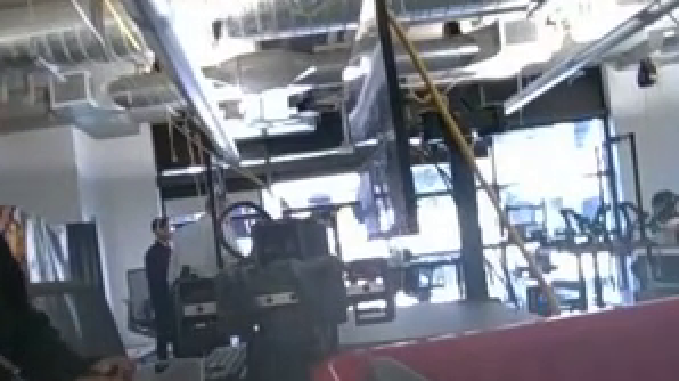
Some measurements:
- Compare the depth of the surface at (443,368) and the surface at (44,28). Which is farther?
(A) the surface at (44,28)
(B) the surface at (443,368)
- (A)
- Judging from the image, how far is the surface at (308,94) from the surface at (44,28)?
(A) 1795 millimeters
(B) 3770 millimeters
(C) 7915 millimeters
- (A)
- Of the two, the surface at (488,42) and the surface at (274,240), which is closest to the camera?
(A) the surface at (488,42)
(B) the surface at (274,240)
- (B)
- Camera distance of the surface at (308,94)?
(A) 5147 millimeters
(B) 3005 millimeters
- (A)
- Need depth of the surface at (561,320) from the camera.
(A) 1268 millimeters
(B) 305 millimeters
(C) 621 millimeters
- (C)
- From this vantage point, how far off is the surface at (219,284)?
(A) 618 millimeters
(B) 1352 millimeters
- (A)
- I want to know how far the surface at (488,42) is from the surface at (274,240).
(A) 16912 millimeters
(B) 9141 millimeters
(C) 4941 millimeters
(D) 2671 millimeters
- (C)
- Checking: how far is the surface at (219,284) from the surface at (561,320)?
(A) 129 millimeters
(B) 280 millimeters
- (B)
